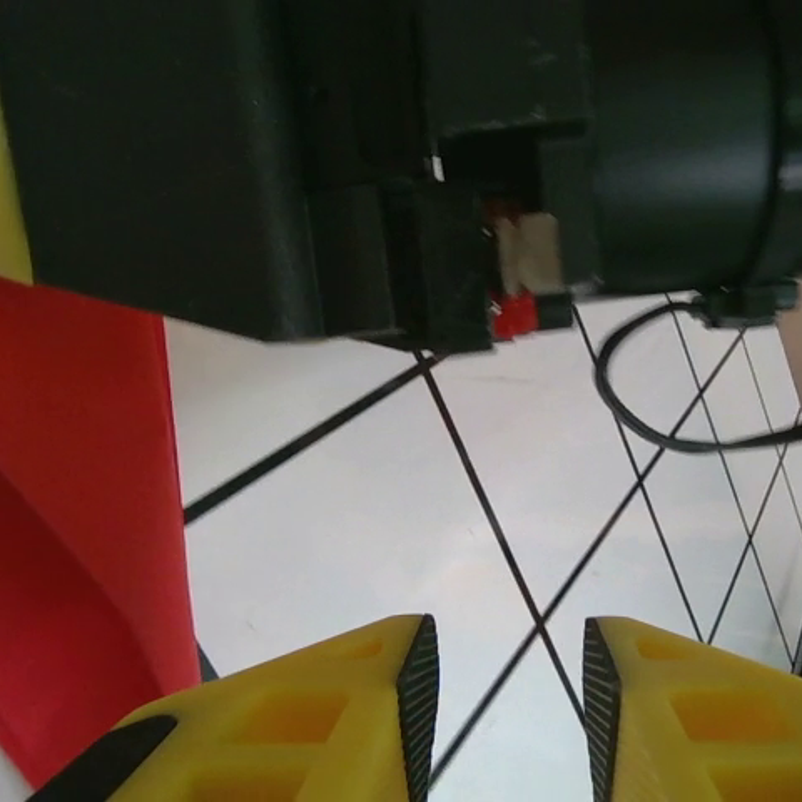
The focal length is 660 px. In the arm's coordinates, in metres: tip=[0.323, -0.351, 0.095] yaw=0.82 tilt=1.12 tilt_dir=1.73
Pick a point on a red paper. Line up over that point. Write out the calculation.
Red paper: at (71, 502)
Going straight down, the gripper lands at: (211, 637)
Gap right in the image ≈ -0.032 m
Gap up in the image ≈ 0.024 m
Image right, in the arm's axes = (cos(yaw), sin(yaw)) = (cos(0.82), sin(0.82)) = (0.682, 0.731)
Image up, in the arm's axes = (-sin(yaw), cos(yaw)) = (-0.731, 0.682)
Move = gap right × image right + gap up × image up = -0.032 × (0.682, 0.731) + 0.024 × (-0.731, 0.682) = (-0.039, -0.007) m
New position = tip + move = (0.323, -0.351) + (-0.039, -0.007) = (0.284, -0.358) m
Length of the move = √((-0.039)² + (-0.007)²) = 0.040 m
Lined up to begin with (within 0.02 m)? 0.040 ≥ 0.02, so no
